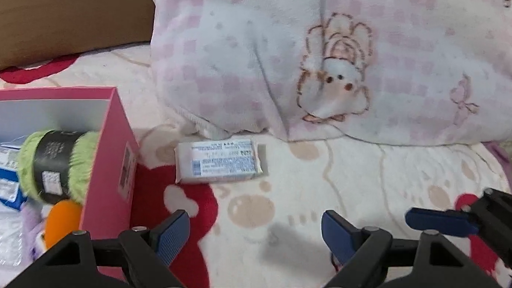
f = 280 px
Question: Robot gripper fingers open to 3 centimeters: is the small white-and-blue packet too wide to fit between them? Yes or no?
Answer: Yes.

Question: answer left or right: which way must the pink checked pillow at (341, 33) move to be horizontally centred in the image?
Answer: left

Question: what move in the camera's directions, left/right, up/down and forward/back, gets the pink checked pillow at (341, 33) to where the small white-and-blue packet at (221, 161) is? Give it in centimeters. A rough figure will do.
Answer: 13 to the left, 14 down, 1 forward

